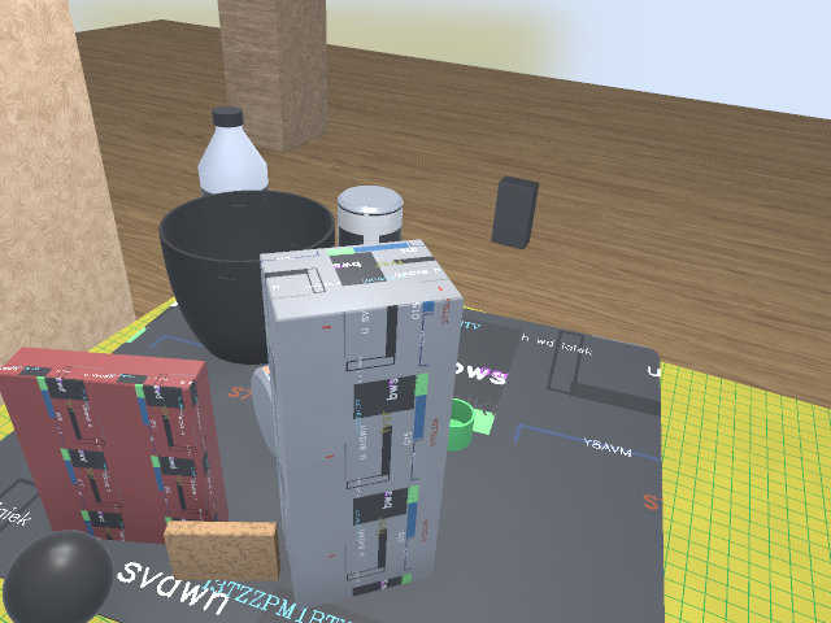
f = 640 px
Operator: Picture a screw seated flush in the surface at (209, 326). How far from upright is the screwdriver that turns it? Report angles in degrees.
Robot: 78°
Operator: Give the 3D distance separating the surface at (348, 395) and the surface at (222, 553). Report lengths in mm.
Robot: 159 mm
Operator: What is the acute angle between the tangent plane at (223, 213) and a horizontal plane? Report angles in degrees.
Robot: 89°
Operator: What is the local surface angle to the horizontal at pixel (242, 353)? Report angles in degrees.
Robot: 68°
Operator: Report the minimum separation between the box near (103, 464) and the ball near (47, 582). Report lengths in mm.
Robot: 22 mm
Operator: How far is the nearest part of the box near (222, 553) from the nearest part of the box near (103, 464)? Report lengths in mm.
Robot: 13 mm
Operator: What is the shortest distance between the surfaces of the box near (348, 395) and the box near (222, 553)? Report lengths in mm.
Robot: 5 mm
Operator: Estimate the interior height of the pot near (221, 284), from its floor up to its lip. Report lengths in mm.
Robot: 115 mm
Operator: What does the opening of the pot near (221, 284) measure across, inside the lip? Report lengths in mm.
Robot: 149 mm
